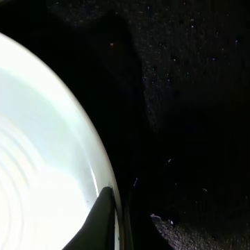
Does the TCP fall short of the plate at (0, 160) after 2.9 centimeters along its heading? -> no
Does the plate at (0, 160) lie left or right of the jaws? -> left
